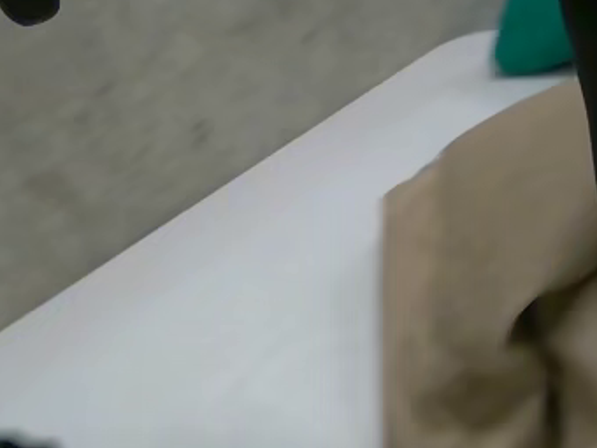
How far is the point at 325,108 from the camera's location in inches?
34.85

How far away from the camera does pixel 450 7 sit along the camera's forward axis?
97.8 centimetres

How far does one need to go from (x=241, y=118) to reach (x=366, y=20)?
22.6 centimetres

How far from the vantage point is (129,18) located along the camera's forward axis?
2.345ft

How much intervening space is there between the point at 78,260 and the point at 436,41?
580 millimetres

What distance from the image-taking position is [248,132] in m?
0.83

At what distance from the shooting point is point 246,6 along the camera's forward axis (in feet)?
2.59

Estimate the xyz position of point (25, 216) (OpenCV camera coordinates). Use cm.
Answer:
(-27.5, -0.7, 69.5)

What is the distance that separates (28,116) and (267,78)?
11.16 inches

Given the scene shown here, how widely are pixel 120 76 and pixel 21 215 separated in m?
0.17

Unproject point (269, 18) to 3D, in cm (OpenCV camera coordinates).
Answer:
(-3.5, -24.6, 81.0)

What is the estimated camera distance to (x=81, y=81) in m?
0.70

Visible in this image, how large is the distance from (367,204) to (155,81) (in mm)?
295

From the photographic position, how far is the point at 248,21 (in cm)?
79.5

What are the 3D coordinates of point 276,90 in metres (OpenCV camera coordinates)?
(-0.027, -0.164, 0.837)

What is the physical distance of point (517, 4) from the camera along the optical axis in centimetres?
65.4

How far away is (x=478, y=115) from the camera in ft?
2.14

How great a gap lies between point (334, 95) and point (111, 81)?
299 millimetres
